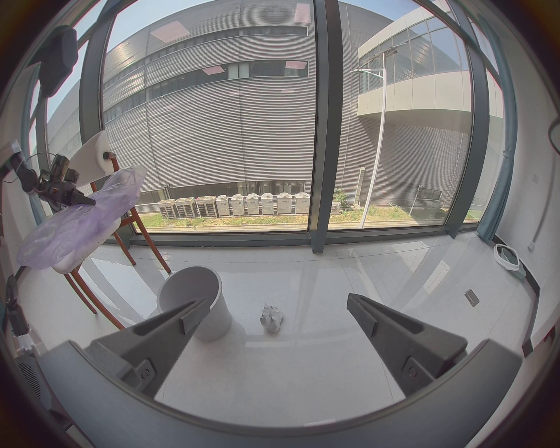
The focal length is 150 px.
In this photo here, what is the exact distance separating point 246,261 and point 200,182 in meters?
0.530

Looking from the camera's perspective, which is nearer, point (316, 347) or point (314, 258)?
point (316, 347)

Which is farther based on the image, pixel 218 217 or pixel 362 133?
pixel 218 217

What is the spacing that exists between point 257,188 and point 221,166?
24.0cm

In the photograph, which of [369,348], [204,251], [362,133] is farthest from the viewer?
[204,251]

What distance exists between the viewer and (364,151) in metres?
0.737

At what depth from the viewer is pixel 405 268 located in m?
0.724

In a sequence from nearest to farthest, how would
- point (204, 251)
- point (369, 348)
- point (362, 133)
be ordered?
point (369, 348), point (362, 133), point (204, 251)

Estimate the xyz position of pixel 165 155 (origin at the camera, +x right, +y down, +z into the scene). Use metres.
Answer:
(-0.661, -0.396, 0.705)

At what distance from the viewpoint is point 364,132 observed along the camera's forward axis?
0.680m

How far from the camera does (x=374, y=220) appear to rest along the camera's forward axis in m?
0.986

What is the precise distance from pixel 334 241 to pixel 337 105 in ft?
2.457

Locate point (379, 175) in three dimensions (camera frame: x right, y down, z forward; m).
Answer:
(0.621, -0.302, 0.812)

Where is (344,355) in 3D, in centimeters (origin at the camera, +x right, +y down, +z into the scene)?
(22.9, 46.2, 40.7)

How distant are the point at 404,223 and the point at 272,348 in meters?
1.260

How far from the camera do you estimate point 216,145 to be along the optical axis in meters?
0.710

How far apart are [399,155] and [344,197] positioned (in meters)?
0.459

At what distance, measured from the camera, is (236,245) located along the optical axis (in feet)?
3.007

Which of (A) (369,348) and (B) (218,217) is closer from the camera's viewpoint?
(A) (369,348)

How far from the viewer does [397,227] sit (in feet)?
3.328

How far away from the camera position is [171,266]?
2.507 ft

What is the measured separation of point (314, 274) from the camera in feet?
2.427

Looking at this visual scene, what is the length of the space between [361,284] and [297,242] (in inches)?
16.99
